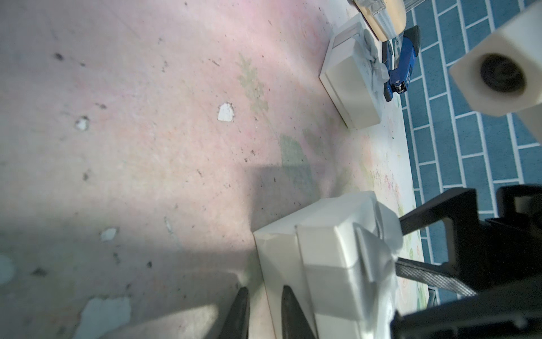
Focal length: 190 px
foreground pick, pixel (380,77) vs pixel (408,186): pixel (380,77)
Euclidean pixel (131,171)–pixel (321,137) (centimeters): 15
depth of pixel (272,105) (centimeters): 13
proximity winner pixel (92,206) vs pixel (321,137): pixel (92,206)
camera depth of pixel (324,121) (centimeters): 18
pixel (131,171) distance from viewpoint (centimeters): 7
